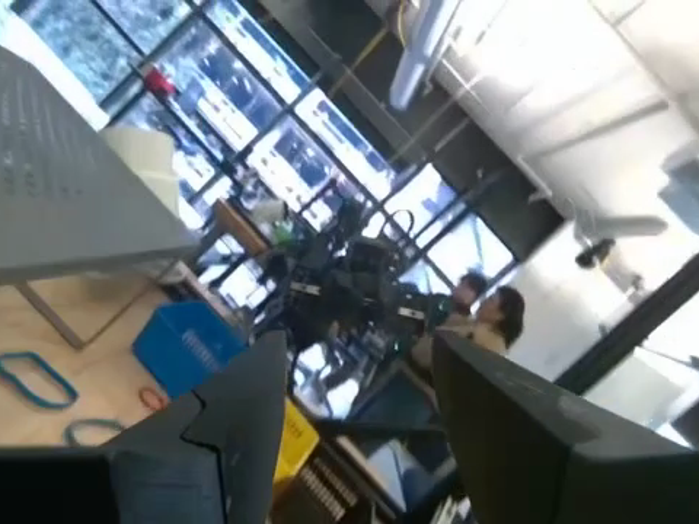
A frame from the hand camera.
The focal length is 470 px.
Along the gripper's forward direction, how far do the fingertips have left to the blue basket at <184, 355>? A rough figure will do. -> About 34 cm along the axis.
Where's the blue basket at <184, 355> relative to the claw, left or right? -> Left, that's it.
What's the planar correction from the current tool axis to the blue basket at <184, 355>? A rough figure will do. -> It's 16 cm left and 21 cm down.
